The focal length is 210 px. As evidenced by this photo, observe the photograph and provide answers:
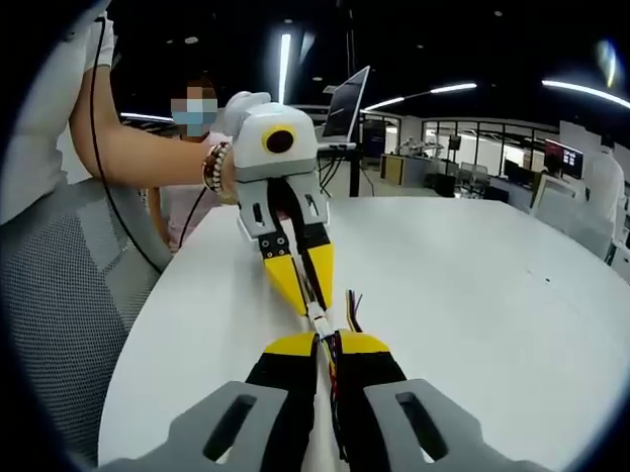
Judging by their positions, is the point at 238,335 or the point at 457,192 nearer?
the point at 238,335

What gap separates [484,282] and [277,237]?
0.274 metres

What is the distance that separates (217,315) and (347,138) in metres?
0.514

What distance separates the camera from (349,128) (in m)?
0.520

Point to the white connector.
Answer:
[320,320]

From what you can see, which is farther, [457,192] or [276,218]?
[457,192]

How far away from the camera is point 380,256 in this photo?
0.976 feet

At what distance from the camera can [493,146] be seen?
3711 mm

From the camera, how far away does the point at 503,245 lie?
0.320 metres

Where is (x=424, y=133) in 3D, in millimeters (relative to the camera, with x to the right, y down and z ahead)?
(3303, -3143, 5376)

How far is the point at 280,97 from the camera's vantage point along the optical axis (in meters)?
5.103

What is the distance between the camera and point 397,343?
157 millimetres

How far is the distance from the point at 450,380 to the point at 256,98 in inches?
11.57

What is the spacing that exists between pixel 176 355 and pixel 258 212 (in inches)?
5.91

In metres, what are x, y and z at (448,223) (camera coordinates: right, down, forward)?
(0.306, -0.029, 0.422)

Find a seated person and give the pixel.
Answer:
(193, 146)

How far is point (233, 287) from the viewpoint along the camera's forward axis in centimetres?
23.1

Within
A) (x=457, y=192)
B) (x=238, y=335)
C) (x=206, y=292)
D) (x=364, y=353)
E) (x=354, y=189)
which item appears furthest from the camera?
(x=457, y=192)

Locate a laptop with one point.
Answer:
(345, 109)

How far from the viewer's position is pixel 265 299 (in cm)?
21.5
